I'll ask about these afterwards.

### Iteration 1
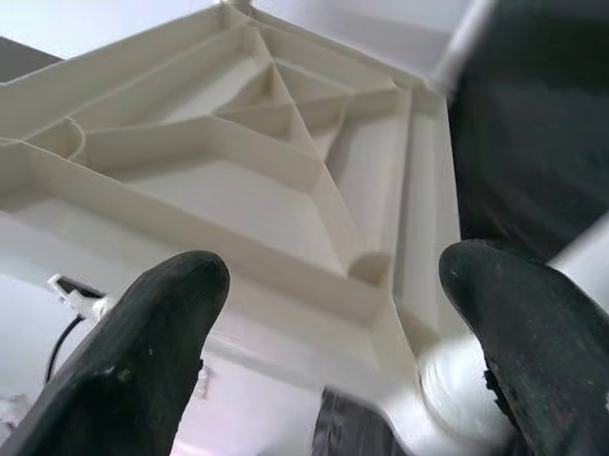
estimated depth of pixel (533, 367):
3 inches

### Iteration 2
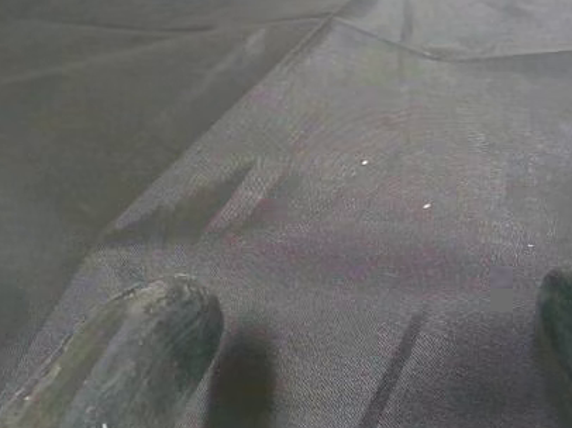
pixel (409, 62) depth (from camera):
8 inches
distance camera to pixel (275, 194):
7 inches
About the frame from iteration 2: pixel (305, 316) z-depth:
5 inches

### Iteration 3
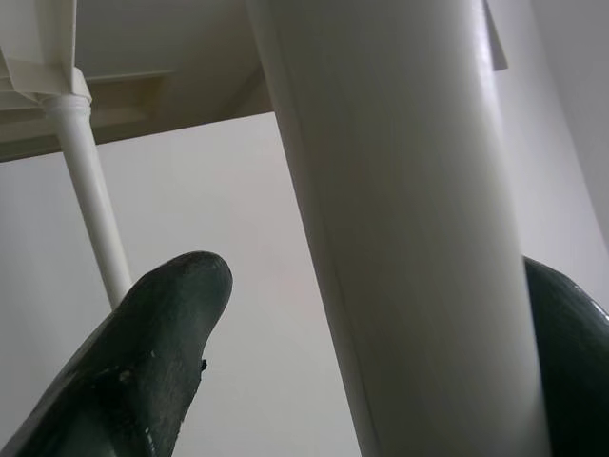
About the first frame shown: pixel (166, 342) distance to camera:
3 inches
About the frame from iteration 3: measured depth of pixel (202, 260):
3 inches
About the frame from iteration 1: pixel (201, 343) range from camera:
3 inches
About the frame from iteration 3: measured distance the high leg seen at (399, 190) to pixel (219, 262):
2 inches
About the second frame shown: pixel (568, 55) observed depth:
8 inches
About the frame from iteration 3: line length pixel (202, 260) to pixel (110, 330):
1 inch
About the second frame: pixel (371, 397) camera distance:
5 inches
